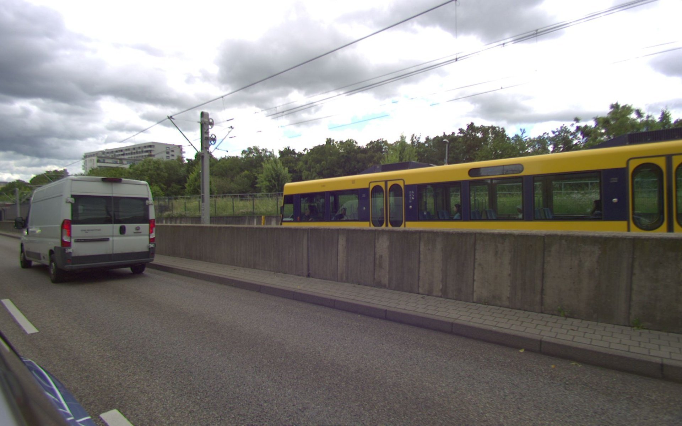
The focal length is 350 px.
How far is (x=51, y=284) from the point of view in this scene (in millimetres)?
8395

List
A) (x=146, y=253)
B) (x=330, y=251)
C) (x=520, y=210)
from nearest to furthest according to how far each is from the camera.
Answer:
(x=330, y=251), (x=146, y=253), (x=520, y=210)

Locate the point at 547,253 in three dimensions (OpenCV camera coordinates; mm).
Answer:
(2737, 522, 4571)

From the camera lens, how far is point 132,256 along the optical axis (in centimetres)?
760

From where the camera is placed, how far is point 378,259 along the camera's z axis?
6.36 m

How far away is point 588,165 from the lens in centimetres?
858

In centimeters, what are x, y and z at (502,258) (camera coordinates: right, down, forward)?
(234, 64, 497)

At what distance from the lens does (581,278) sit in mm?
4345

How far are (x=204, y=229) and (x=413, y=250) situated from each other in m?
6.79

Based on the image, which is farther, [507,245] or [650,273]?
[507,245]

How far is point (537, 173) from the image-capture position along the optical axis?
9.26m

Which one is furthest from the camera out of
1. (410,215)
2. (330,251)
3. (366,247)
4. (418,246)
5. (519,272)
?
(410,215)

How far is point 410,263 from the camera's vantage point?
232 inches

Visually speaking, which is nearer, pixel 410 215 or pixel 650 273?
pixel 650 273

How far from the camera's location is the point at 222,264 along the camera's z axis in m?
9.73

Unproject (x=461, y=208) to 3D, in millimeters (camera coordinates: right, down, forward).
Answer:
(4334, -96, 12159)

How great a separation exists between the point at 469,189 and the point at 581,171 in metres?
4.19

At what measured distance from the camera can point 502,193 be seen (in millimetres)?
9834

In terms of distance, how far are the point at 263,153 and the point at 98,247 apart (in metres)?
67.7

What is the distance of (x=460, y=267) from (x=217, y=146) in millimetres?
17377

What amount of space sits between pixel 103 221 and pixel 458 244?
6.90 meters

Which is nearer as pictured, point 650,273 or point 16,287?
point 650,273

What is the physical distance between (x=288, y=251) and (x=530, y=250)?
4.90m
